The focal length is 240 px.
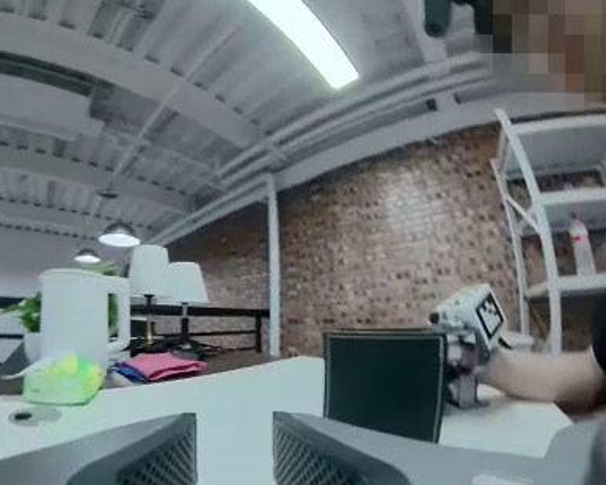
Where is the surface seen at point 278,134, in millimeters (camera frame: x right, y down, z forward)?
(-217, -1169, 2552)

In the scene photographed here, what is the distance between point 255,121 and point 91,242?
4272 mm

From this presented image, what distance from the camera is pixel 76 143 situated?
7.043 ft

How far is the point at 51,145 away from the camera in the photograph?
1.96 m

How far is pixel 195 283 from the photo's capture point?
921 millimetres

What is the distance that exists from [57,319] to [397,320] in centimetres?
220.7

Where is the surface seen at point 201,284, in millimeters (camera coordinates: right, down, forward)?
(-432, 175, 946)

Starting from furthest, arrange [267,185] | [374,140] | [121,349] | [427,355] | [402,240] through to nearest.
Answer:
1. [267,185]
2. [374,140]
3. [402,240]
4. [121,349]
5. [427,355]

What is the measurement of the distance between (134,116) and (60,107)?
0.83m

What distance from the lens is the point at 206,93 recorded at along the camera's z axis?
212.3 centimetres

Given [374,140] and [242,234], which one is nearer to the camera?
[374,140]

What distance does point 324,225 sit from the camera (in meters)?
2.62

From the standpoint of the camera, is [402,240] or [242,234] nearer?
[402,240]

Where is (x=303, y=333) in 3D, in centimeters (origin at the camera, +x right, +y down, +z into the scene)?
(3.7, 93.8, 238.3)

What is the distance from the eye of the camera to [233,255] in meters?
3.30

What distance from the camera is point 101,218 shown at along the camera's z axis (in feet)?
12.21

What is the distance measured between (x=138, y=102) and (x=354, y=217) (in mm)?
2492

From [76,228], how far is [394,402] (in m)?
5.67

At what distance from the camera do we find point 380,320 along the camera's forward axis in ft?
6.77

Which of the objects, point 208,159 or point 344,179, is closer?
point 344,179

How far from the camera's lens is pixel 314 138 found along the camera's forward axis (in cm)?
257.0

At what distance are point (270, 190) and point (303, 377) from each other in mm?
2724

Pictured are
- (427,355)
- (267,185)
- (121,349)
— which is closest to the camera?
(427,355)
